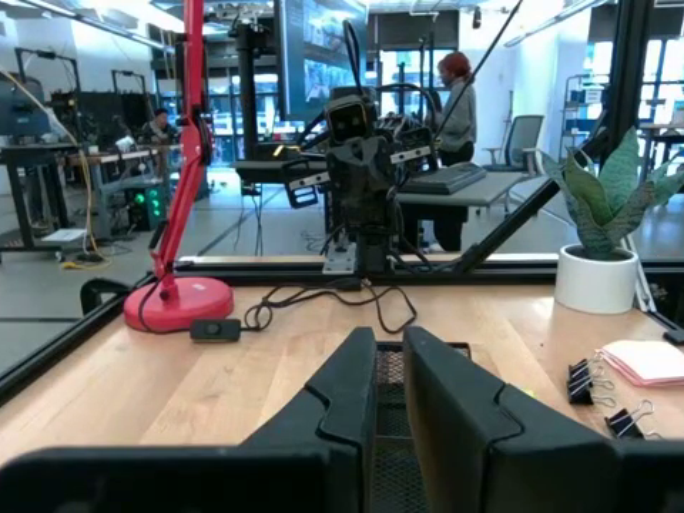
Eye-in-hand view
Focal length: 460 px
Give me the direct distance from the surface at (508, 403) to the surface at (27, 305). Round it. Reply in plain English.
Looks like 344cm.

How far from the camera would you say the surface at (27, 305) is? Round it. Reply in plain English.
The surface at (27, 305) sits about 286cm away.

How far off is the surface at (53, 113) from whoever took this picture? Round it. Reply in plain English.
Maybe 377cm.

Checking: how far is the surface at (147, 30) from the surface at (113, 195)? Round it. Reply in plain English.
Roughly 193cm in a straight line.

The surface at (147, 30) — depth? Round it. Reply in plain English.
497cm from the camera.

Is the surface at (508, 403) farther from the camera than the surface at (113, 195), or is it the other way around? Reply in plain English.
It would be the surface at (113, 195).

